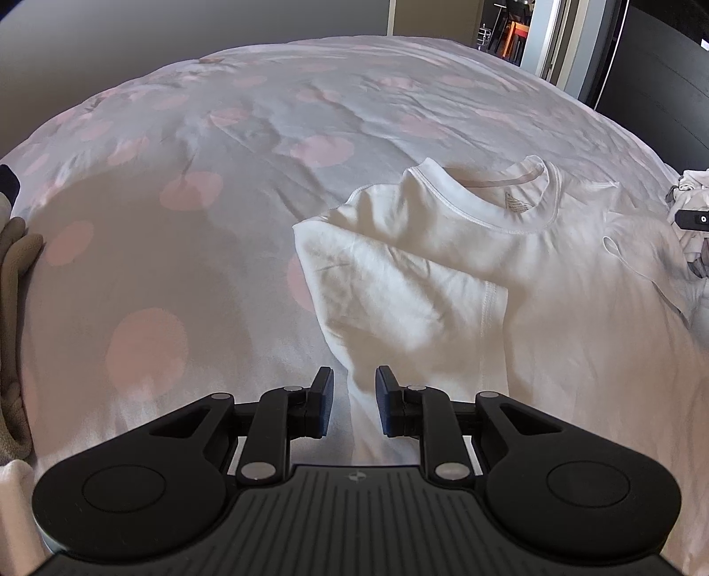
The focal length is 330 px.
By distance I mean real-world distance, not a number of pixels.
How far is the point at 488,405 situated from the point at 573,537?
55 millimetres

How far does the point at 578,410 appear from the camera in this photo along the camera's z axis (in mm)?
185

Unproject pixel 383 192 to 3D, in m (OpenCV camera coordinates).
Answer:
(0.024, -0.091, 0.280)

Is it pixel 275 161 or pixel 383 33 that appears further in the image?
pixel 383 33

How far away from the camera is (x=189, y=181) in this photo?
0.31 metres

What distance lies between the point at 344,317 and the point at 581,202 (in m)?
0.34

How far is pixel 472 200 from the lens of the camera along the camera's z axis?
0.928ft

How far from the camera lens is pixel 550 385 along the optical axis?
7.76 inches

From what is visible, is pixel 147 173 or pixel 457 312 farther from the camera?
pixel 147 173

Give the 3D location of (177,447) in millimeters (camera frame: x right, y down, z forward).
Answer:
(-41, 35, 63)

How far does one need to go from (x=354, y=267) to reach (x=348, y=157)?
177mm

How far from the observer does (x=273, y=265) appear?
248 mm

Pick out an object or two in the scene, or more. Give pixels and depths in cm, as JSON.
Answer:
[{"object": "bed", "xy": [266, 133], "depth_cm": 37.3}, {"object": "white T-shirt", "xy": [465, 284], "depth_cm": 23.1}]

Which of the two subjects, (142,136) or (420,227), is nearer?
(420,227)

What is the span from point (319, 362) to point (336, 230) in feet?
0.31

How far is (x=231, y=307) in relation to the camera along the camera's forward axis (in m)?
0.22

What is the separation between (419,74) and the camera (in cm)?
55.7

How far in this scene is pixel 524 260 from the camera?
0.27m
